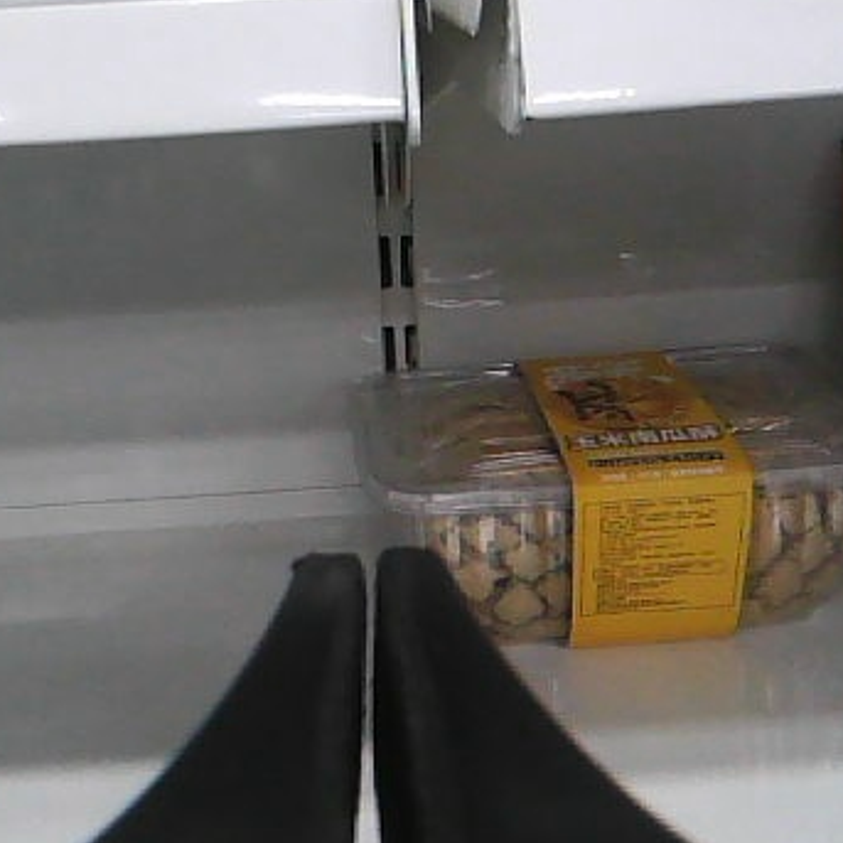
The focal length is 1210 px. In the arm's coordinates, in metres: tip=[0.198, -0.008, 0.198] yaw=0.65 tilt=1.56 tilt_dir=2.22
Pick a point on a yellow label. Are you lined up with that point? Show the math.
Yellow label: pixel (659, 468)
Going straight down, the gripper lands: below the image
Offset right in the image ≈ 0.119 m
Offset up in the image ≈ 0.339 m
Image right, in the arm's axes = (cos(yaw), sin(yaw)) = (cos(0.65), sin(0.65)) = (0.796, 0.605)
Image up, in the arm's axes = (-sin(yaw), cos(yaw)) = (-0.605, 0.796)
Move = offset right × image right + offset up × image up = 0.119 × (0.796, 0.605) + 0.339 × (-0.605, 0.796) = (-0.110, 0.342) m
New position = tip + move = (0.198, -0.008) + (-0.110, 0.342) = (0.088, 0.334) m
Length of the move = √((-0.110)² + 0.342²) = 0.359 m
Lined up (within 0.02 m)? 0.359 ≥ 0.02, so no
